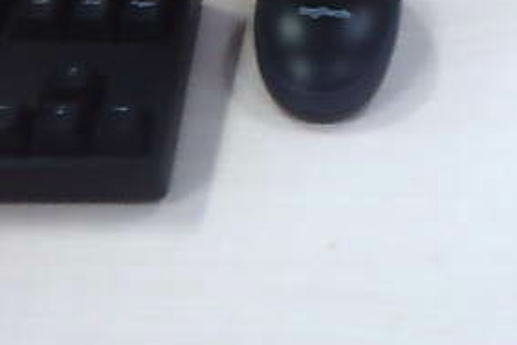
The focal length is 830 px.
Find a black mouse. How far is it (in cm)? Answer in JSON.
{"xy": [329, 32], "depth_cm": 32.7}
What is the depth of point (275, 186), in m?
0.300
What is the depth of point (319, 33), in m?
0.326
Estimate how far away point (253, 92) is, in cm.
34.3
